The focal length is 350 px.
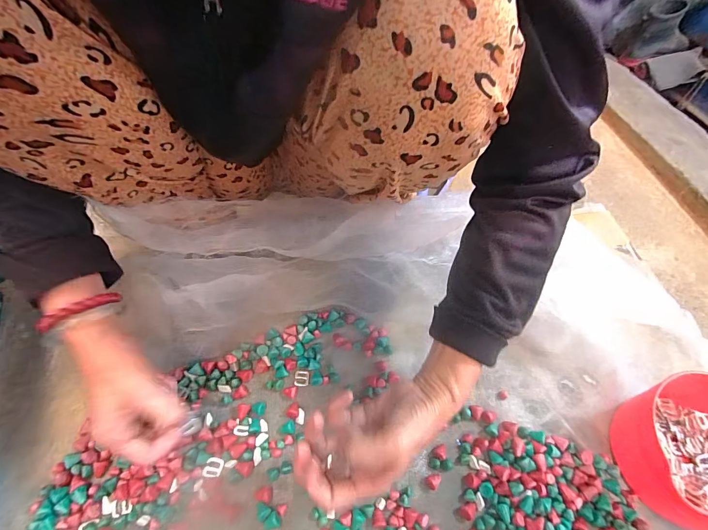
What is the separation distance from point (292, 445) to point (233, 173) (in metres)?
0.30

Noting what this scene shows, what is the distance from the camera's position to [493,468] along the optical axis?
37.7 cm

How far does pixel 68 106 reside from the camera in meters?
0.17

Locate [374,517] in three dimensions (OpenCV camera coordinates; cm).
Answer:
(2.0, 25.5, 35.3)

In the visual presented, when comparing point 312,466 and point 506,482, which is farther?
point 506,482

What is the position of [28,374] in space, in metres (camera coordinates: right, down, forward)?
(-0.371, 0.125, 0.398)

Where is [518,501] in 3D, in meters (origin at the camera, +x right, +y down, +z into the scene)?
(0.170, 0.246, 0.362)

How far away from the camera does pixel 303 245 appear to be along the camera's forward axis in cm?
34.1

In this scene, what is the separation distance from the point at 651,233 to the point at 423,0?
3.017ft

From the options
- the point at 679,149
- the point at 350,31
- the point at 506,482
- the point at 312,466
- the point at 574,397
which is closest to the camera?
the point at 350,31

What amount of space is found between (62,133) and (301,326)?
12.48 inches

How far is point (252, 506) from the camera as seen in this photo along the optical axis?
1.143 ft

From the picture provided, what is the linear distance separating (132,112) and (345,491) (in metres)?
0.29

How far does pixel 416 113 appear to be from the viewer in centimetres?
16.4

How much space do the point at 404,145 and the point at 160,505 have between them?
1.294ft

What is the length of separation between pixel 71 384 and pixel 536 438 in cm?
52.7

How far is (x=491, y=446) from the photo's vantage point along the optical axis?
0.39 metres

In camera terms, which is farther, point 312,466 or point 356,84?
point 312,466

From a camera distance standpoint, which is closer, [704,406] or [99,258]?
[99,258]

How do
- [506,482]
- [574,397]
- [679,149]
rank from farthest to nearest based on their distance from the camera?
[679,149]
[574,397]
[506,482]

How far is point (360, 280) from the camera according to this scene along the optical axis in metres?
0.43

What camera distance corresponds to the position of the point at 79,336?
28.7 cm

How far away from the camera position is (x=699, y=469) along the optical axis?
0.38 metres
